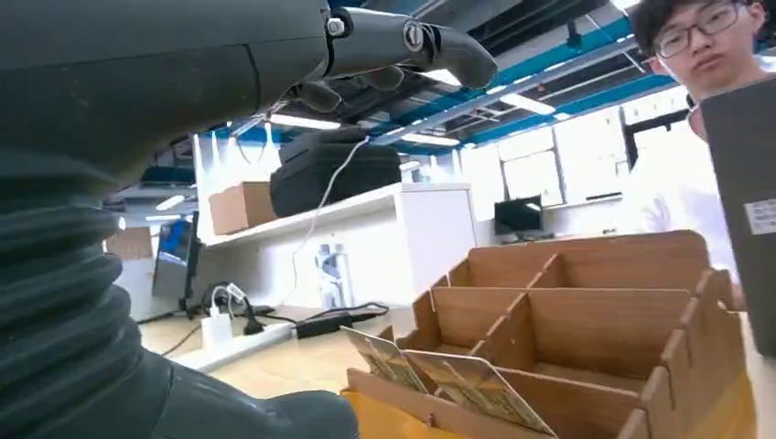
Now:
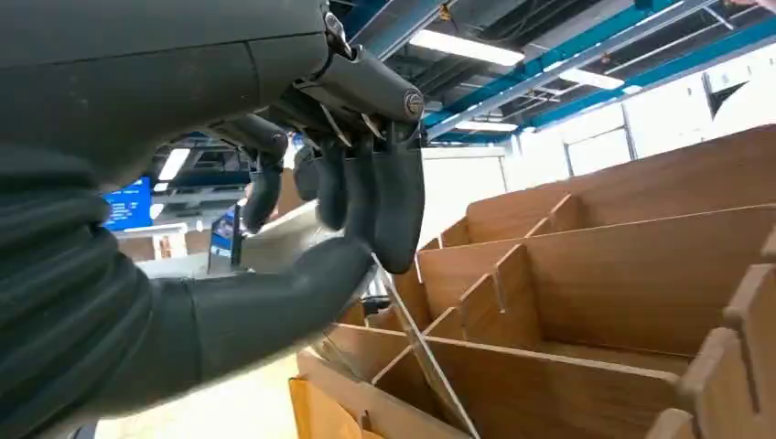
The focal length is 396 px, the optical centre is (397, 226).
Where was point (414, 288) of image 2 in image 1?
[429, 315]
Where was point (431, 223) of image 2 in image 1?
[410, 249]
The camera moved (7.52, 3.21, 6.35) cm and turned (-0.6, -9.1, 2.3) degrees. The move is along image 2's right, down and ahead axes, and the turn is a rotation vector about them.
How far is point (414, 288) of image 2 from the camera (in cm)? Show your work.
In image 1: (429, 315)
Lens distortion: small
With the camera's turn undone = (429, 315) rotated by (0.6, 9.1, -2.3) degrees = (497, 310)
Disparity in x = 497 - 414 = 83 px
Pixels from centre = 497 - 397 = 100 px
Depth = (focal length * move right - pixels from centre * move ahead) / disparity = (396 * 7.52 - 100 * 6.35) / 83 = (2977.92 - 635) / 83 = 2342.92 / 83 = 28.2 cm
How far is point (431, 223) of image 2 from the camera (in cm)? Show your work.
In image 1: (410, 249)
Lens distortion: small
With the camera's turn undone = (410, 249) rotated by (0.6, 9.1, -2.3) degrees = (475, 243)
Disparity in x = 475 - 431 = 44 px
Pixels from centre = 475 - 397 = 78 px
Depth = (focal length * move right - pixels from centre * move ahead) / disparity = (396 * 7.52 - 78 * 6.35) / 44 = (2977.92 - 495.3) / 44 = 2482.62 / 44 = 56.4 cm
